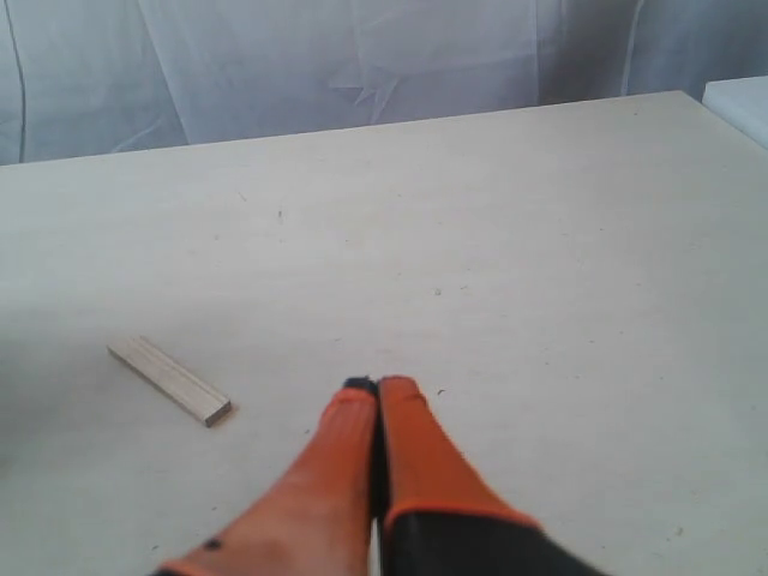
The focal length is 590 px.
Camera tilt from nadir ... 52°
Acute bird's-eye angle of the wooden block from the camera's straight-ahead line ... 47°
